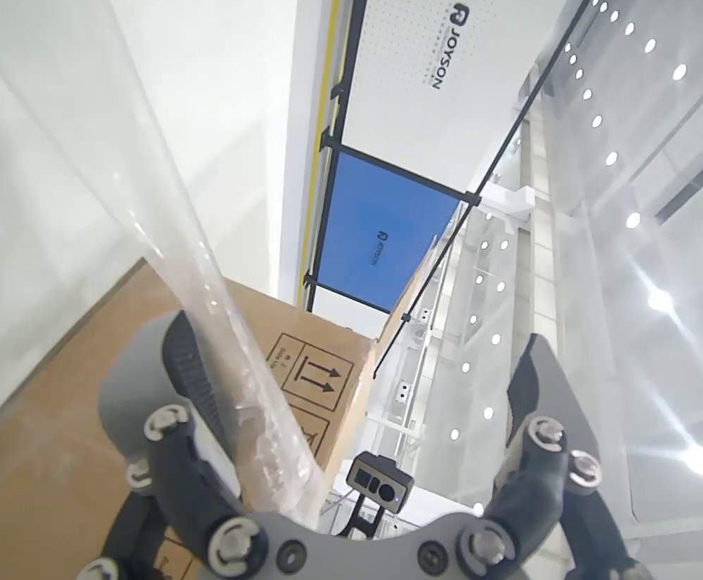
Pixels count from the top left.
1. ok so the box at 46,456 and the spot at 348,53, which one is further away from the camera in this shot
spot at 348,53
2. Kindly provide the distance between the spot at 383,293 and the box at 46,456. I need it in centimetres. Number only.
316.4
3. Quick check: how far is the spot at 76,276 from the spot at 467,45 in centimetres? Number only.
217.0
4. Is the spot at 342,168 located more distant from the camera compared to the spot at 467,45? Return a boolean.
true
